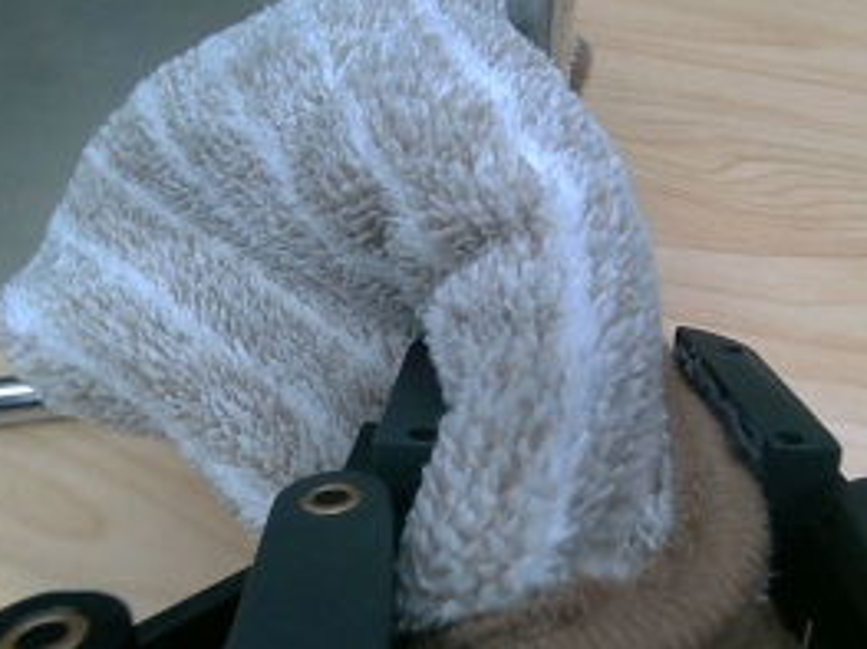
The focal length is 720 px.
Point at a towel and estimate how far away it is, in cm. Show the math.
Location: (351, 189)
Edges: (185, 455), (632, 188)
Apparent size = √((632 - 185)² + (455 - 188)²) = 521 px
Physical size ≈ 7.1 cm
Depth = focal length · physical size / apparent size = 720 · 7.1 / 521 = 9.8 cm
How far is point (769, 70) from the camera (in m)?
0.24
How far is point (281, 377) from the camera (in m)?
0.10
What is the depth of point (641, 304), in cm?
8.2
